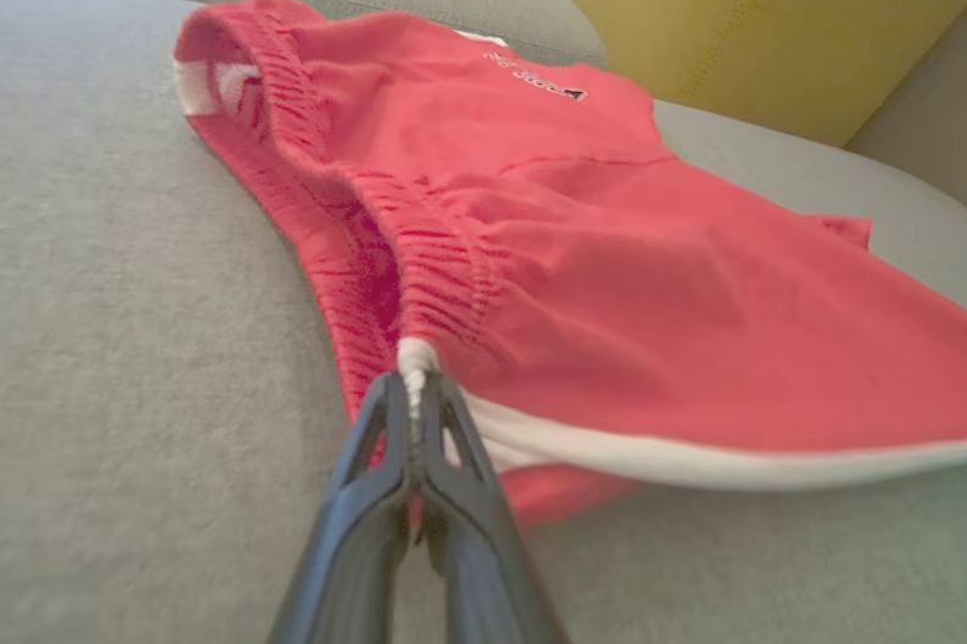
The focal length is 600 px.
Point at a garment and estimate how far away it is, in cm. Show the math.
Position in the image: (675, 333)
Edges: (177, 62), (874, 479)
Apparent size = sqrt((874 - 177)^2 + (479 - 62)^2) = 812 px
True size ≈ 28.0 cm
Distance from the camera = focal length * true size / apparent size = 600 * 28.0 / 812 = 20.7 cm
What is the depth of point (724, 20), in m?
0.591
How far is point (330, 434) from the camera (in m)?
0.155
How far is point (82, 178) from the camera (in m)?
0.189
